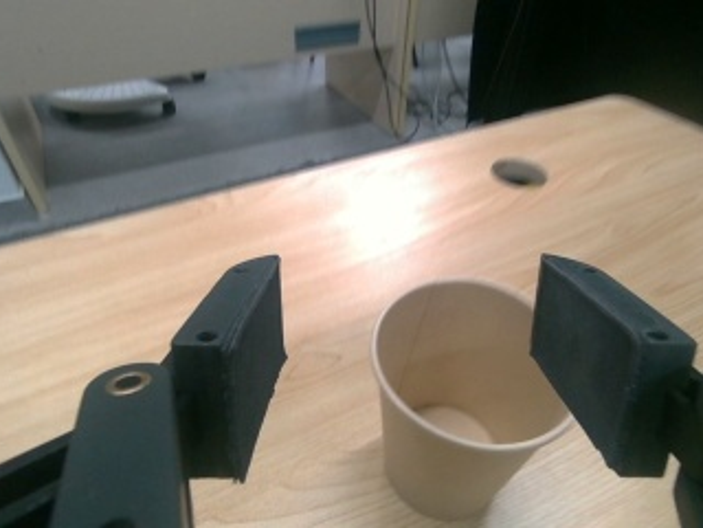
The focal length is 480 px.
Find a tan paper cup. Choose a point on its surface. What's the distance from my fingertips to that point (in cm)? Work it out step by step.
Where the fingertips would meet: pixel (401, 295), depth ≈ 11.4 cm
Tan paper cup: pixel (475, 410), depth ≈ 23.3 cm
Forward = object depth - fingertip depth = 23.3 - 11.4 = 11.9 cm
Right of the fingertips ≈ 4.6 cm
Down from the fingertips ≈ 6.4 cm
Total distance = sqrt(forward^2 + right^2 + down^2) = sqrt(11.9^2 + 4.6^2 + 6.4^2) = 14.3 cm
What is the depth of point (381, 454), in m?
0.224
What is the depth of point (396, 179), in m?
0.409
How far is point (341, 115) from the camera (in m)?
1.901
